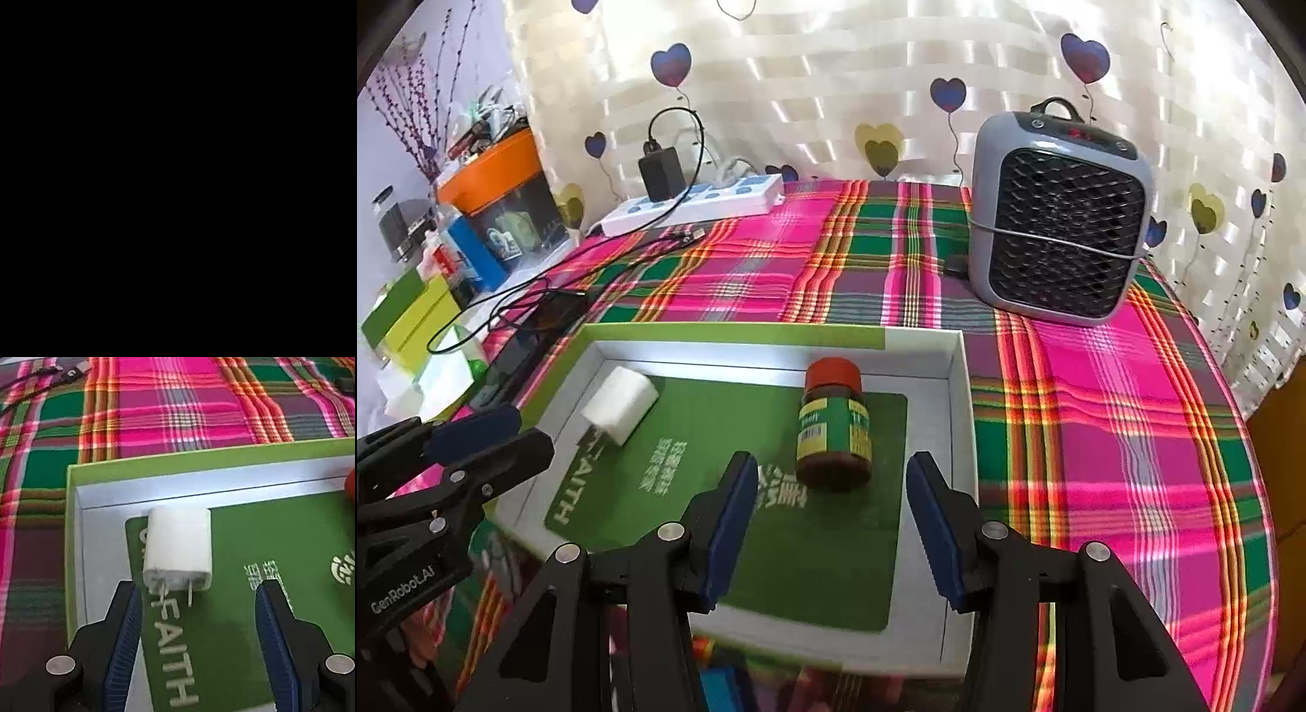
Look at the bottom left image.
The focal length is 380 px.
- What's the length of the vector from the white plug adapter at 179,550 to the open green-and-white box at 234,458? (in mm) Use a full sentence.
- distance from the white plug adapter at 179,550 to the open green-and-white box at 234,458 is roughly 68 millimetres
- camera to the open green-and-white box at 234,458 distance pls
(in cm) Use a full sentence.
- From the lens, the open green-and-white box at 234,458 is about 22.0 centimetres away.
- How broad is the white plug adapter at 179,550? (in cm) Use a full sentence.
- A grasp on the white plug adapter at 179,550 requires a jaw opening of about 3.2 centimetres.
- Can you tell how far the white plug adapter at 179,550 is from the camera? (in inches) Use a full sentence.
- The camera sees the white plug adapter at 179,550 at a depth of 7.1 inches.
